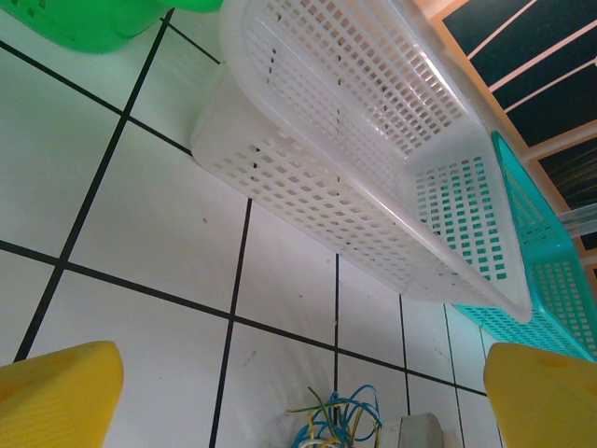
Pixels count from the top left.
Question: Checking: how far is the spot at pixel (260,431) from the spot at pixel (324,331)? Measure in cm. Round it.
Answer: roughly 9 cm

Question: Which is farther from the spot the photo was taken from, the spot at pixel (311,38) or the spot at pixel (260,431)?
Answer: the spot at pixel (311,38)

Question: does the camera sit more than 42 cm from the spot at pixel (295,381)
Answer: no

Question: Can you tell if the spot at pixel (246,353) is closer to the camera than the spot at pixel (324,331)?
Answer: yes

Question: Say which is nearer to the lens: the spot at pixel (257,329) or the spot at pixel (99,277).
Answer: the spot at pixel (99,277)

